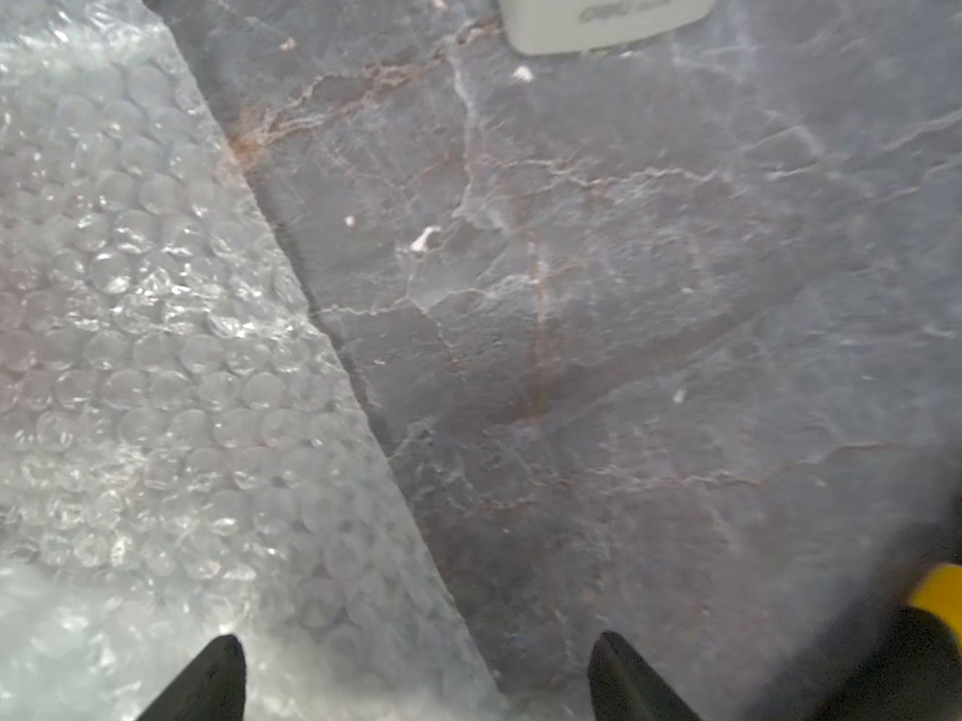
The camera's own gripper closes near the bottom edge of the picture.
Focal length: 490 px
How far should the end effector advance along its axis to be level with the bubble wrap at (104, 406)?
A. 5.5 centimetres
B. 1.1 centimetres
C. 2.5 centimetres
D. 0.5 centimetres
A
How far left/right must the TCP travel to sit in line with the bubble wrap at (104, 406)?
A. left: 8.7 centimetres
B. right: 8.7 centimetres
A
